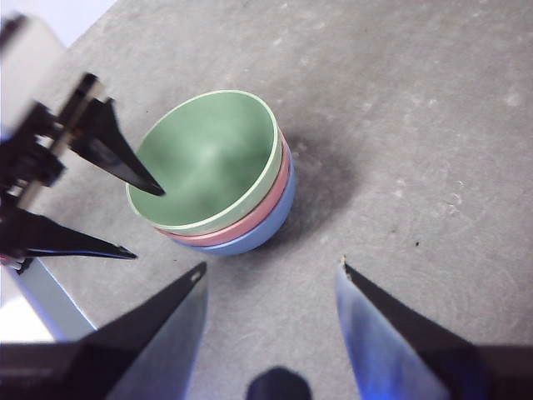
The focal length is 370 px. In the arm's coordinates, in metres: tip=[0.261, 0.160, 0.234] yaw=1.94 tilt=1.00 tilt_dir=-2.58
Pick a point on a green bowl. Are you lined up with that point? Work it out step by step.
Green bowl: at (209, 159)
Spot straight below the gripper: (345, 377)
Error right in the picture ~ -0.120 m
Error up in the picture ~ 0.211 m
Picture right, in the arm's axes = (cos(yaw), sin(yaw)) = (cos(1.94), sin(1.94)) = (-0.361, 0.933)
Picture up, in the arm's axes = (-sin(yaw), cos(yaw)) = (-0.933, -0.361)
Move = error right * picture right + error up * picture up = -0.120 * (-0.361, 0.933) + 0.211 * (-0.933, -0.361) = (-0.154, -0.188) m
New position = tip + move = (0.261, 0.160) + (-0.154, -0.188) = (0.107, -0.028) m
Distance to move = sqrt((-0.154)**2 + (-0.188)**2) = 0.243 m
Lined up (within 0.02 m)? 0.243 >= 0.02, so no
